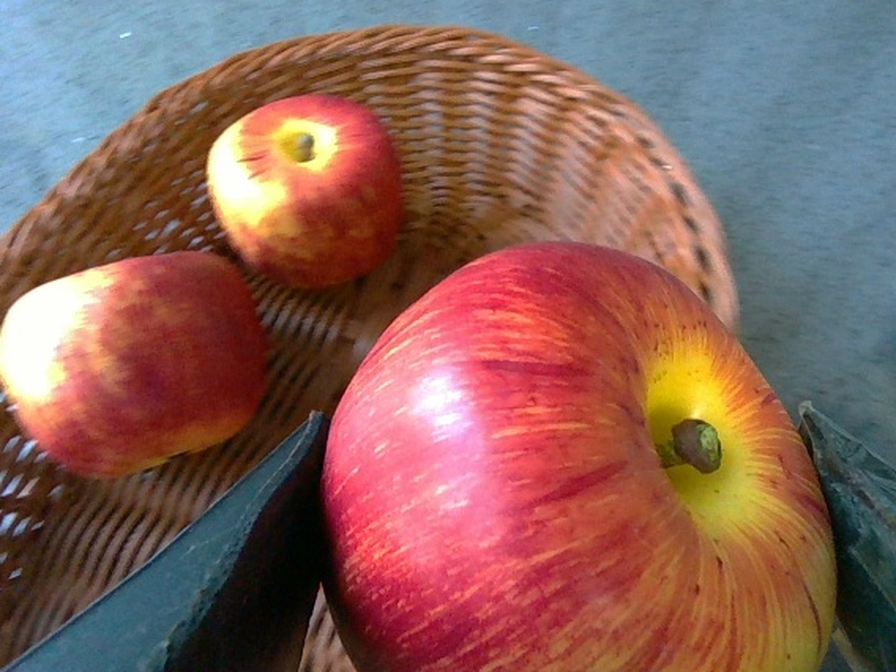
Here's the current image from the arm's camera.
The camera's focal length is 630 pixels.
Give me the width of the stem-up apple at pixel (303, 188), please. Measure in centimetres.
6.8 centimetres.
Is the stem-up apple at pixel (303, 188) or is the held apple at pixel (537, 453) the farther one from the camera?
The stem-up apple.
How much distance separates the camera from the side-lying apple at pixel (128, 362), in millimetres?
171 millimetres.
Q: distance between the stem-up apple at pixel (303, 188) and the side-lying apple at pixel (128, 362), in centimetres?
7.8 centimetres.
